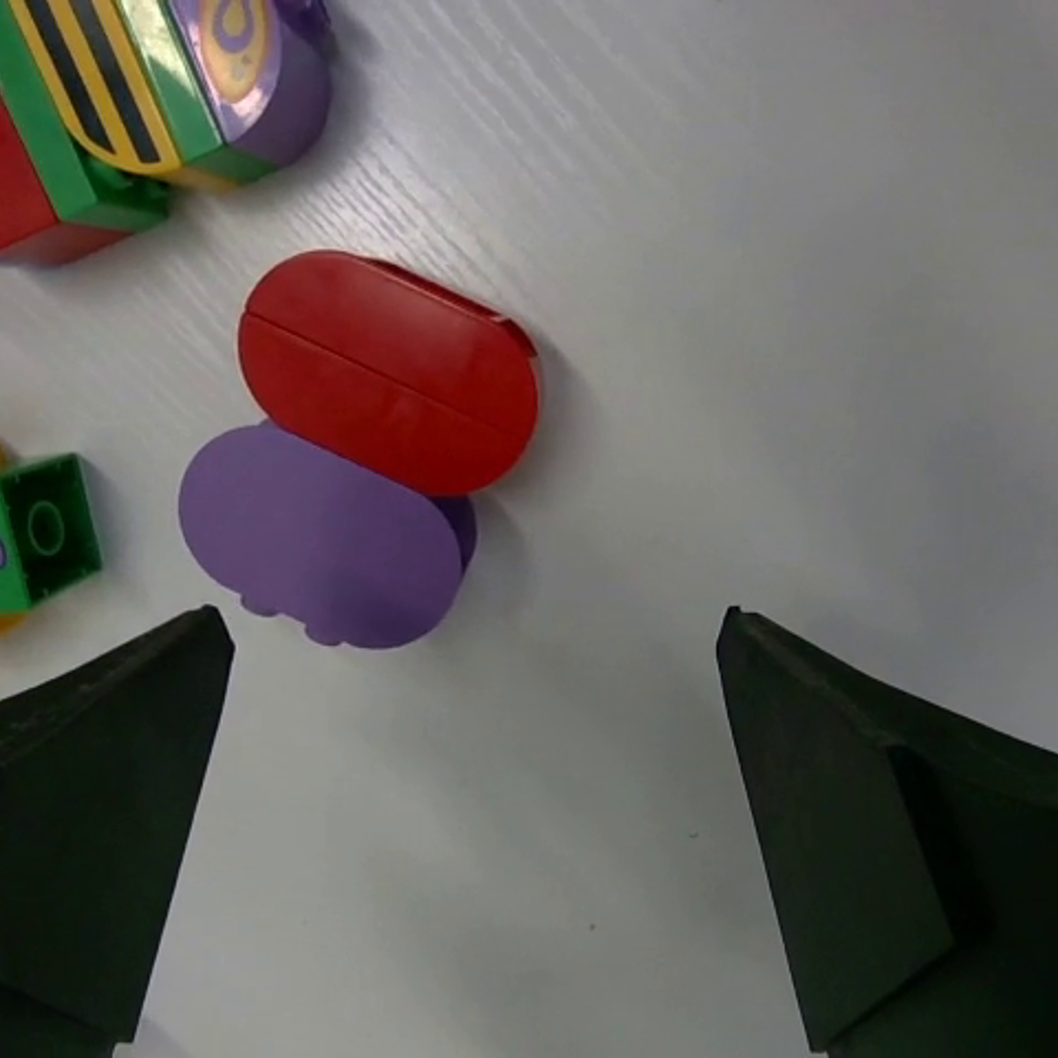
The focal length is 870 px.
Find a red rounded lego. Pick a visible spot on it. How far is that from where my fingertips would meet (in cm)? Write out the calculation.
Where the fingertips would meet: pixel (471, 638), depth ≈ 14.9 cm
Red rounded lego: pixel (373, 362), depth ≈ 17.3 cm
Ahead = object depth − fingertip depth = 17.3 − 14.9 = 2.4 cm
Right of the fingertips ≈ -2.1 cm
Down from the fingertips ≈ -5.2 cm
Distance = √(ahead² + right² + down²) = √(2.4² + (-2.1)² + (-5.2)²) = 6.1 cm
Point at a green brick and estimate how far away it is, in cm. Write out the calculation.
Pixel: (9, 530)
Edge pixels: (0, 473), (27, 609)
Apparent size = √((27 − 0)² + (609 − 473)²) = 139 px
Physical size ≈ 3.1 cm
Depth = focal length × physical size ÷ apparent size = 870 × 3.1 ÷ 139 = 19.4 cm
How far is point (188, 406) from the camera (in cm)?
21.1
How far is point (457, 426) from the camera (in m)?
0.176
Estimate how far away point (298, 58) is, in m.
0.168
